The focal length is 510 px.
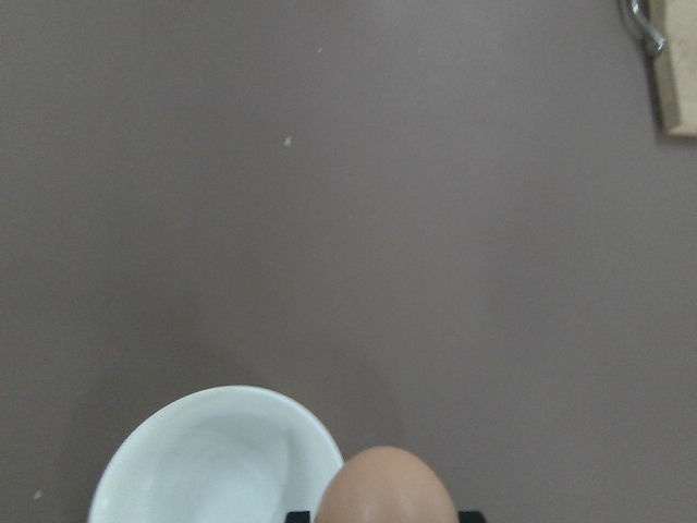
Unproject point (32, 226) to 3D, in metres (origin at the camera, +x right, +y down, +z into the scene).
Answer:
(-0.179, -0.022, 0.286)

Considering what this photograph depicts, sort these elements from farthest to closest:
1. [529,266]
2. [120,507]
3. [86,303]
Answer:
[529,266], [86,303], [120,507]

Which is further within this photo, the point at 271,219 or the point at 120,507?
the point at 271,219

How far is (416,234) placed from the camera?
32.1 cm

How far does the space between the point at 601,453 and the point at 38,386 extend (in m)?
0.33

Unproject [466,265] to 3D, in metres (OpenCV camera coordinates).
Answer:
(0.075, 0.001, 0.323)

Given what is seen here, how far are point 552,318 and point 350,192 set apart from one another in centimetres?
15.3

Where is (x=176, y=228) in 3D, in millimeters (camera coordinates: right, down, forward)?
(-101, -21, 298)

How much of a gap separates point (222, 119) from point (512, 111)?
0.19 metres

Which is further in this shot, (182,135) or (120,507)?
(182,135)

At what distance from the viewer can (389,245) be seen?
1.041 feet

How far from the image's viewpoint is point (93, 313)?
28.3cm

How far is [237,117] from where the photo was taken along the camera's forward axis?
315mm

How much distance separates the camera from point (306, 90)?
32.5cm

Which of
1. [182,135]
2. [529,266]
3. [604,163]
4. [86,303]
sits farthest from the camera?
[604,163]

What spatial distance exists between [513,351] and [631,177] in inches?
6.00

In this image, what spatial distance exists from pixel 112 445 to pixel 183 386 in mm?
47

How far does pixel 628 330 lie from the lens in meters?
0.33

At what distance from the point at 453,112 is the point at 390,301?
135 millimetres

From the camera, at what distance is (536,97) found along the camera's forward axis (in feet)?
1.15

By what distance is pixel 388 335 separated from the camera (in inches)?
12.12

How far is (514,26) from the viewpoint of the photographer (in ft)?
1.17

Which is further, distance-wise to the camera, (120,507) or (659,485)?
(659,485)
